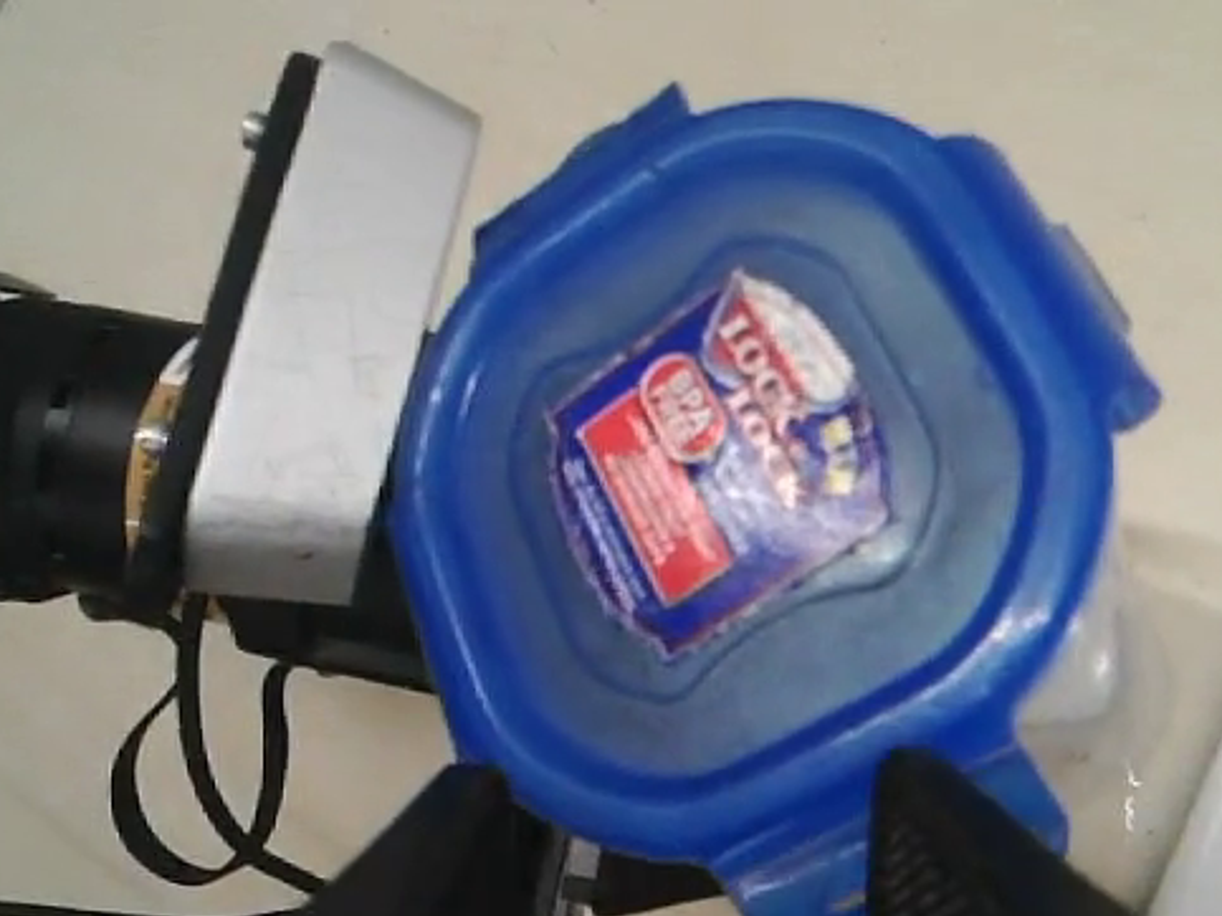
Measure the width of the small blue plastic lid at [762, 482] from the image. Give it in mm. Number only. 79
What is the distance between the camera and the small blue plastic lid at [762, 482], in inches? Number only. 5.1
